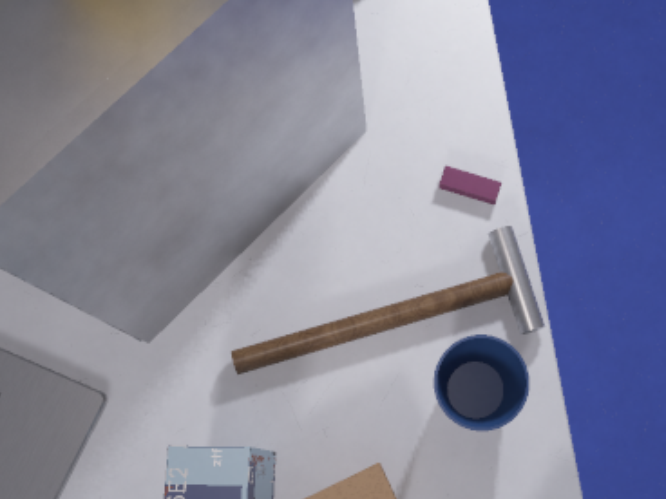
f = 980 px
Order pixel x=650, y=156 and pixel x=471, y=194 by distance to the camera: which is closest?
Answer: pixel x=471, y=194
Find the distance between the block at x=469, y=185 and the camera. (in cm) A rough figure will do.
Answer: 101
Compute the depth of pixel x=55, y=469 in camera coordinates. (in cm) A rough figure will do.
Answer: 98
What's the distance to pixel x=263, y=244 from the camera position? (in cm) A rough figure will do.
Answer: 103
